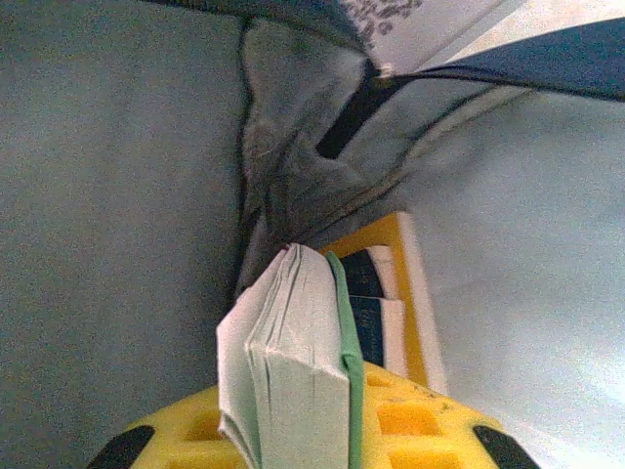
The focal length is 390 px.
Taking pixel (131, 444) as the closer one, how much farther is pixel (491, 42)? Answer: Approximately 26 centimetres
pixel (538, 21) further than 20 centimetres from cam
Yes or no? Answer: Yes
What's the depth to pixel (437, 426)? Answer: Approximately 7 centimetres
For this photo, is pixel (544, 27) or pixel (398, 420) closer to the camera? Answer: Pixel (398, 420)
